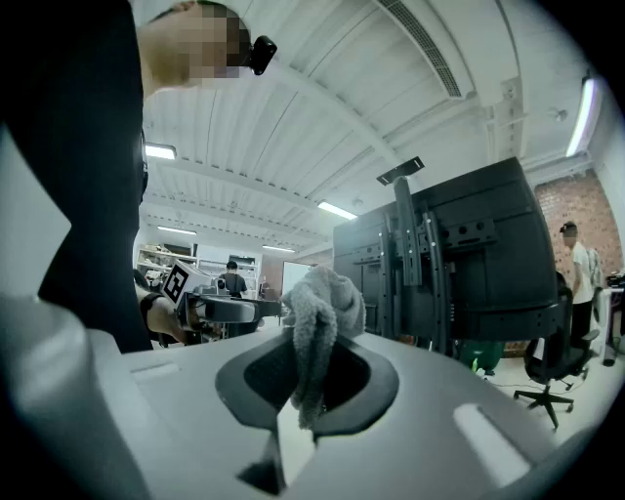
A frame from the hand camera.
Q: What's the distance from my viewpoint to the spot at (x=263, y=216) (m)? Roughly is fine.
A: The depth is 3.64 meters.
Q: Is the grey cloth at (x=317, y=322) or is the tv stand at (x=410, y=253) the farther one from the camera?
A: The tv stand is farther.
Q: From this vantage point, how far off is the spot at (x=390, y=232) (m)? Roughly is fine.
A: Around 0.65 meters.
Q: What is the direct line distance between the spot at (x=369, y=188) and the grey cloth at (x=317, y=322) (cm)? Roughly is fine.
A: ~276 centimeters
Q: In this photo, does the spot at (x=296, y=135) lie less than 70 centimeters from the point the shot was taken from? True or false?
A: False.
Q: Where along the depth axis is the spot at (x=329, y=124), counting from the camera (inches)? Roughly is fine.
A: Maybe 54 inches.
